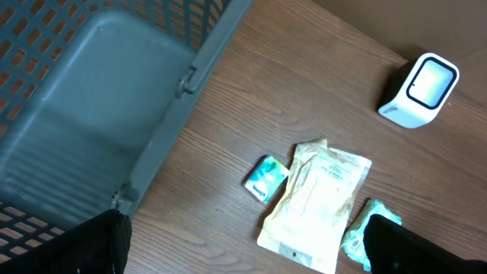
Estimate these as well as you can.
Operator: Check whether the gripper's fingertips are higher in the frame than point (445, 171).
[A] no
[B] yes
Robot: [A]
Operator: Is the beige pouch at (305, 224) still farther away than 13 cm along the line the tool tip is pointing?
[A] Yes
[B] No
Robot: [A]
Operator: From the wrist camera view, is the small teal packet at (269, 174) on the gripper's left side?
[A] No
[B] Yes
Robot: [A]
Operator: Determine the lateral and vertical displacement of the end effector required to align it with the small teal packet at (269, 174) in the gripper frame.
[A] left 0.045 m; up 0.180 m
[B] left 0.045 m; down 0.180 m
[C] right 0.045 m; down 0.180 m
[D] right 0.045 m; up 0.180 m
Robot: [C]
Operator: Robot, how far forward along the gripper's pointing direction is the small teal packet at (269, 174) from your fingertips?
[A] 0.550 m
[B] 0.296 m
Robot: [B]
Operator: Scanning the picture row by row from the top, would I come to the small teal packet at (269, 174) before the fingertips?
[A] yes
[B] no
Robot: [A]
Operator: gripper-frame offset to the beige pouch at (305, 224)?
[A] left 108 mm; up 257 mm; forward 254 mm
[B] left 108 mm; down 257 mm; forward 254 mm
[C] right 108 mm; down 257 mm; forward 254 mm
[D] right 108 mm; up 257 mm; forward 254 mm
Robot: [C]
